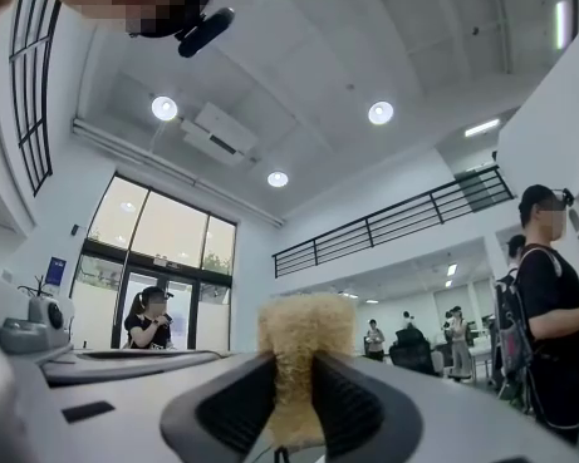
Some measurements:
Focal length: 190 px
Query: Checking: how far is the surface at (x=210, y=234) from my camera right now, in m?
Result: 4.86 meters.
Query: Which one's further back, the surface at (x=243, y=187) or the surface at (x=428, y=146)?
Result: The surface at (x=243, y=187).
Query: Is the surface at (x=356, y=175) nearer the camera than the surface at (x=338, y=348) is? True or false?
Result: False.
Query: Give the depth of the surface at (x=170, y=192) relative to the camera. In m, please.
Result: 4.26 meters.
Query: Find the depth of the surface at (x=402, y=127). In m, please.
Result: 4.06 meters.
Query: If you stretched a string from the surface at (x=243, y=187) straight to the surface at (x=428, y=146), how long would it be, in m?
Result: 4.96 meters.
